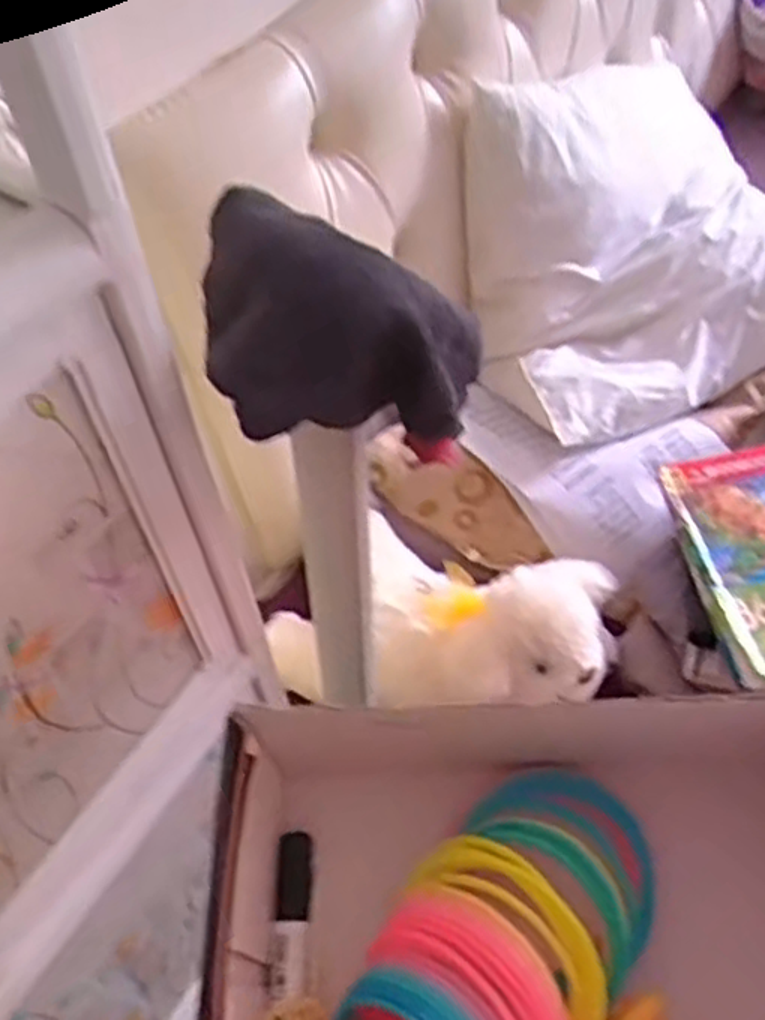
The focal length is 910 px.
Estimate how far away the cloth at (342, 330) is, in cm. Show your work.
Endpoints: (205, 321), (475, 321)
Actual size ~ 11.8 cm
Size in pixels = 475 - 205 = 270 px
Distance = focal length * actual size / size in pixels = 910 * 11.8 / 270 = 39.8 cm
